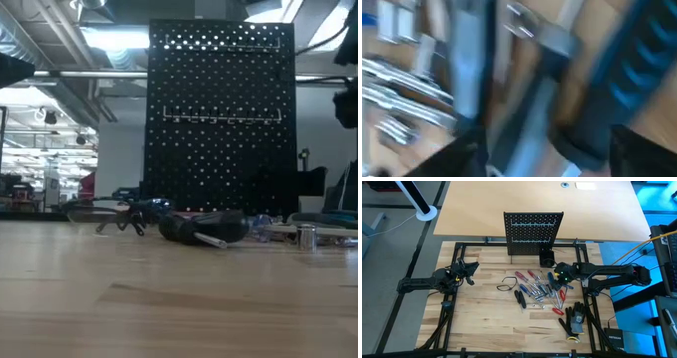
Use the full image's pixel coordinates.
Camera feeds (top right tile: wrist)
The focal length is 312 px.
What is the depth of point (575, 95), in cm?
17.6
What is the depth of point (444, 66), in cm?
20.0
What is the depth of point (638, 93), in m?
0.14
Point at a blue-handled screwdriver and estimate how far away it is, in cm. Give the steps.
Location: (652, 38)
Edge pixels: (592, 71), (643, 106)
Size in the image = sqrt((643 - 592)^2 + (106 - 71)^2) = 62 px
Actual size: about 2.9 cm
Depth = focal length * actual size / size in the image = 312 * 2.9 / 62 = 14.6 cm
